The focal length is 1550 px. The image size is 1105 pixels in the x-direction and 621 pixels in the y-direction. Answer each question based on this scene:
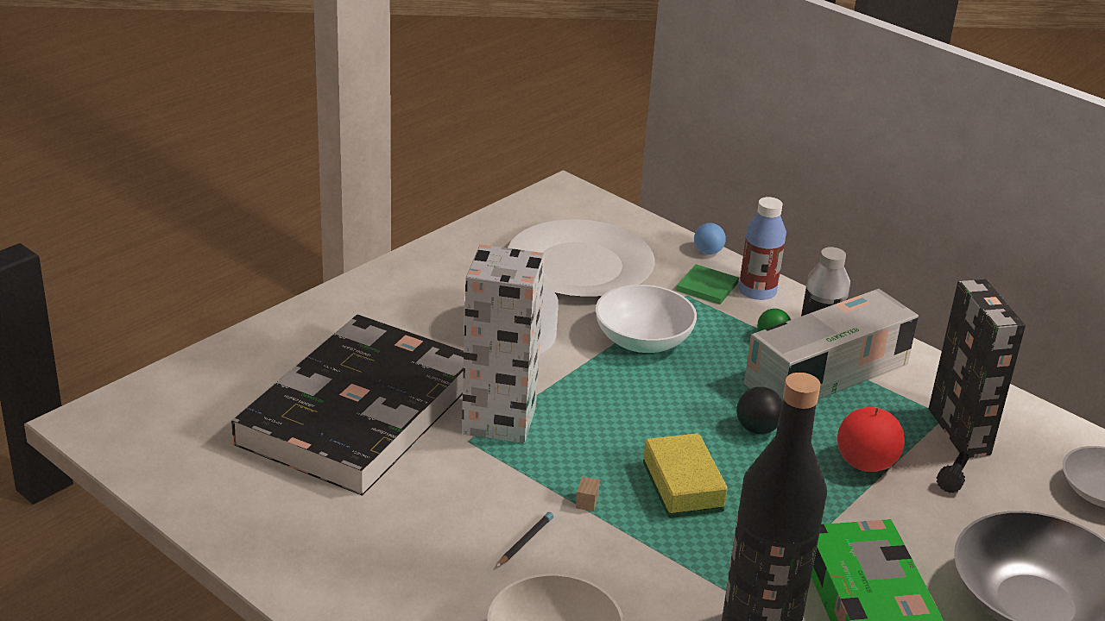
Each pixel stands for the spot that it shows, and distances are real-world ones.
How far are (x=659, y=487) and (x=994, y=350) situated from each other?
391 millimetres

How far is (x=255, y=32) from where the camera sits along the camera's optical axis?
15.282 feet

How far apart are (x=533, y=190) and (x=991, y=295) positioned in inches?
29.29

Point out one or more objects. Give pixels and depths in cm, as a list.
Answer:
- tile (707,284): 202.3 cm
- sponge (685,475): 165.0 cm

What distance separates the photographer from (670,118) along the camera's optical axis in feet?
7.818

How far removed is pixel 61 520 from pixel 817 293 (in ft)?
5.145

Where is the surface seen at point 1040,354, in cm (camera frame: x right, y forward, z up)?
(65.6, 208.6, -6.0)

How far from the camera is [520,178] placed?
13.051 feet

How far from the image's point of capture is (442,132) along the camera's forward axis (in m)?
4.171

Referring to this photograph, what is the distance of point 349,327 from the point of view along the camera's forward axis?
1.850 m

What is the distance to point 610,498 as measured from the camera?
166.5 centimetres

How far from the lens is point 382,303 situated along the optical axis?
196.1cm

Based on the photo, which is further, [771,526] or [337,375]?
[337,375]

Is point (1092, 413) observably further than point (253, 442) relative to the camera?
Yes

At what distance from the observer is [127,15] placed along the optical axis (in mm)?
4716

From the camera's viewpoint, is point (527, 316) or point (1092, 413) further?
point (1092, 413)

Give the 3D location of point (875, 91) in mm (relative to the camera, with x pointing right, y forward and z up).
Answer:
(439, 2107, 297)

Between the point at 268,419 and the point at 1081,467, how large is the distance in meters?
0.905
